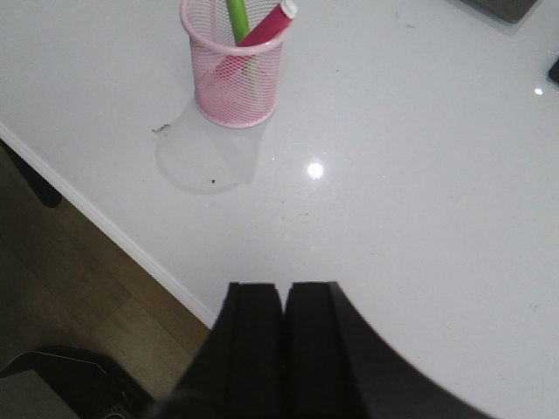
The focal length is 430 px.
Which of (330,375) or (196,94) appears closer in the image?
(330,375)

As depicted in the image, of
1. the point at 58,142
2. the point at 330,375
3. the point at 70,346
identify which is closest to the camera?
the point at 330,375

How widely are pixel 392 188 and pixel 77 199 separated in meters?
0.277

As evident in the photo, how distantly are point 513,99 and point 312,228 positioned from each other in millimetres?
270

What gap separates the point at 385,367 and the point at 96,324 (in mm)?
1154

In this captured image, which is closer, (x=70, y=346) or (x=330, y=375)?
(x=330, y=375)

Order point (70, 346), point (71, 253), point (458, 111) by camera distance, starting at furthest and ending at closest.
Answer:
point (71, 253)
point (70, 346)
point (458, 111)

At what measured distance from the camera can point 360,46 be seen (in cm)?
47.9

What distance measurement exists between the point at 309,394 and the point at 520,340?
1.088 ft

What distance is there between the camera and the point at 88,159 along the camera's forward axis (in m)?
0.384

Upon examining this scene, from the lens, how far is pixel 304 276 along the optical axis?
351 mm

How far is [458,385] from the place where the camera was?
0.322 metres

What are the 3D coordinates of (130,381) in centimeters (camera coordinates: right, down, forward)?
(-34.9, 43.7, 103.7)

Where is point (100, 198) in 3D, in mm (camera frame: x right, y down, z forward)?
(-150, -1, 368)

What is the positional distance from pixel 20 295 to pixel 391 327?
1084mm

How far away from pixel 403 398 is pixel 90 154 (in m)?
0.374

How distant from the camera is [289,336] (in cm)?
9.5

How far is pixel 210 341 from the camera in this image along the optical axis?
0.090 metres

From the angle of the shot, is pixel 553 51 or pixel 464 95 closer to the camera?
pixel 464 95

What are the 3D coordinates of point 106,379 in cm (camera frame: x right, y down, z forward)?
(-40.5, 42.7, 103.0)

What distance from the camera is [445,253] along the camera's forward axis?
0.370m

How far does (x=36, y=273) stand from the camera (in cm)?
114.0

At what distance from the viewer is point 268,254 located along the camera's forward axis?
35.7cm
